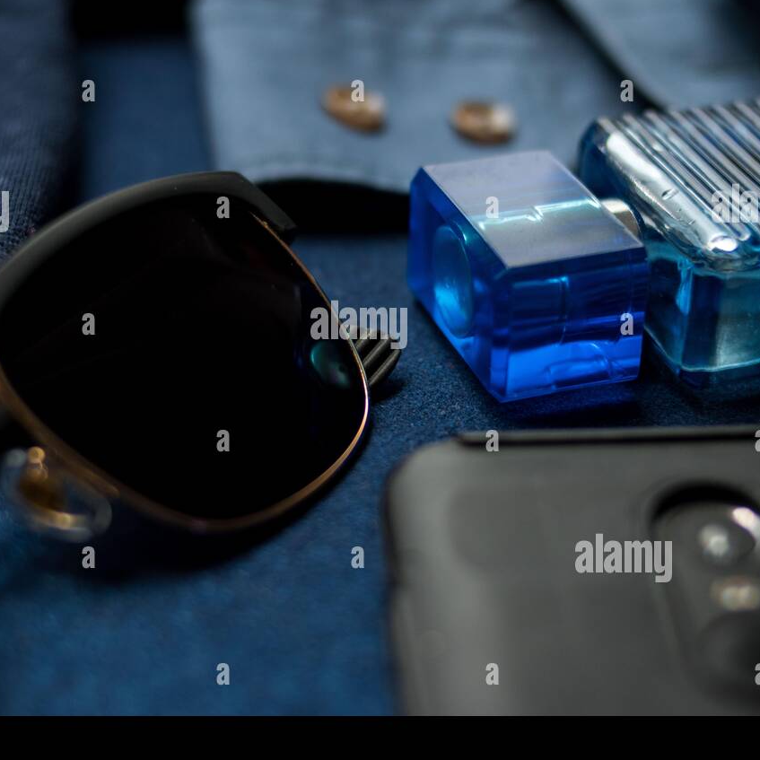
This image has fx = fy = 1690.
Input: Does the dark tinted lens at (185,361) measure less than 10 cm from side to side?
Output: Yes.
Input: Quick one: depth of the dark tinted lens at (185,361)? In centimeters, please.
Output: That's 22.2 cm.
